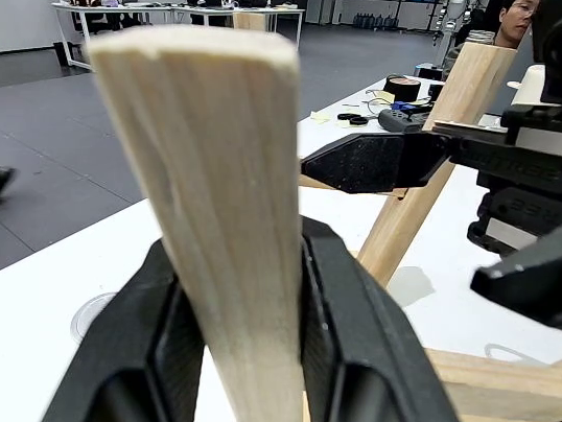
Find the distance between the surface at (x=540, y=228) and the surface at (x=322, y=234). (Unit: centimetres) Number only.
11.4
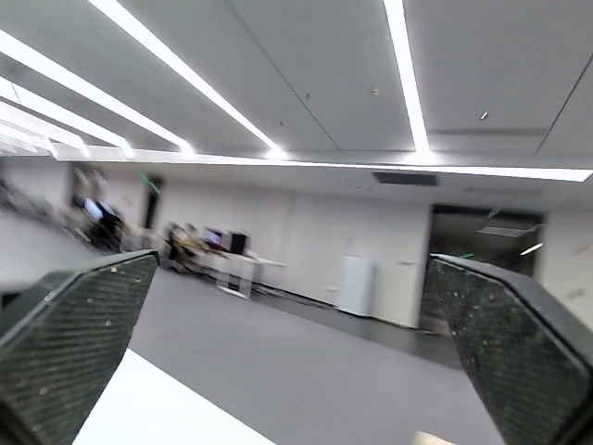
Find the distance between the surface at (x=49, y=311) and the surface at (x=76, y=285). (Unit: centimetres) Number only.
0.8
